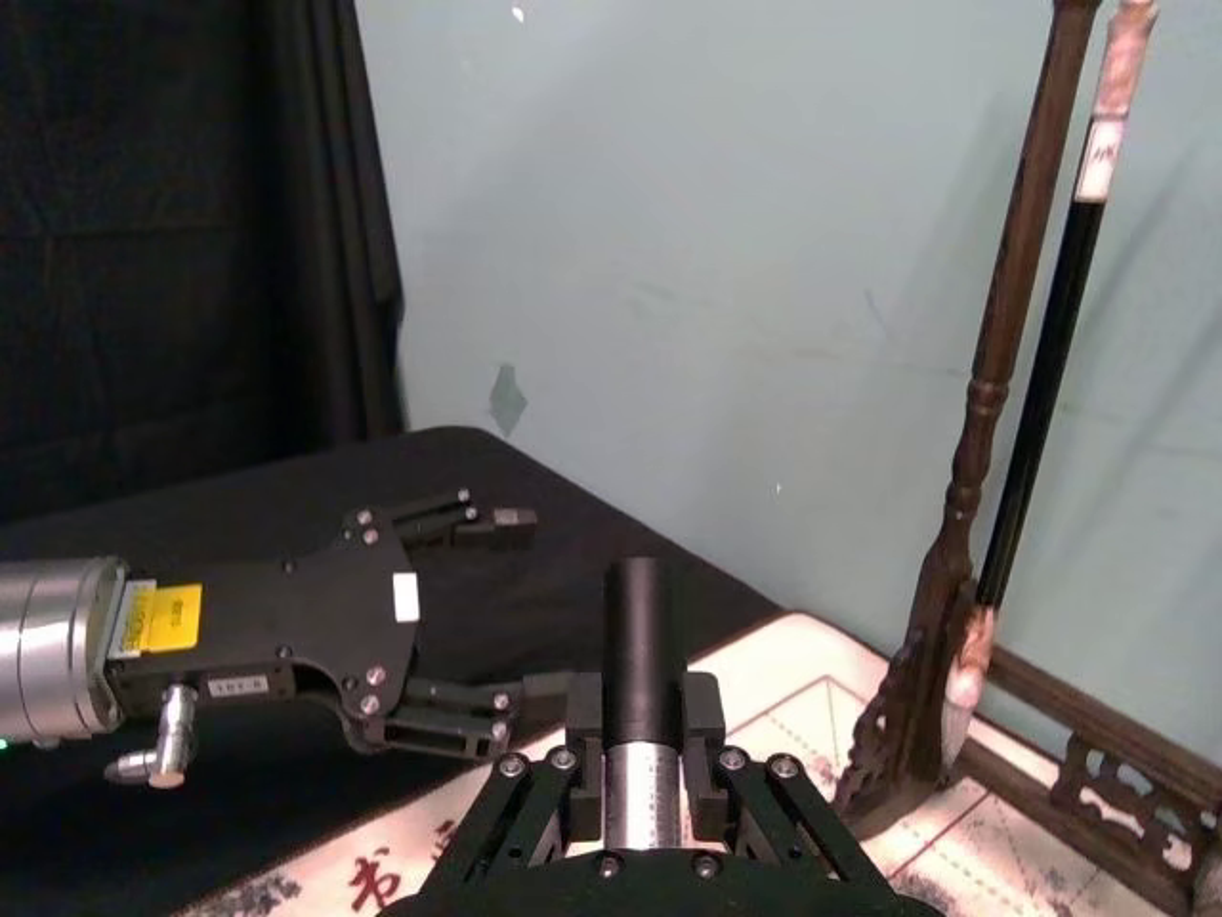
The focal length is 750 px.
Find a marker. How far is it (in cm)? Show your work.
Location: (636, 639)
Edges: (604, 703), (678, 703)
Size in pixels = 678 - 604 = 74 px
True size ≈ 1.5 cm
Distance = focal length · true size / size in pixels = 750 · 1.5 / 74 = 15.2 cm
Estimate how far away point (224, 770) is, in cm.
35.5
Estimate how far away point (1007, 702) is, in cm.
38.9
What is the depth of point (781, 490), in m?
0.48
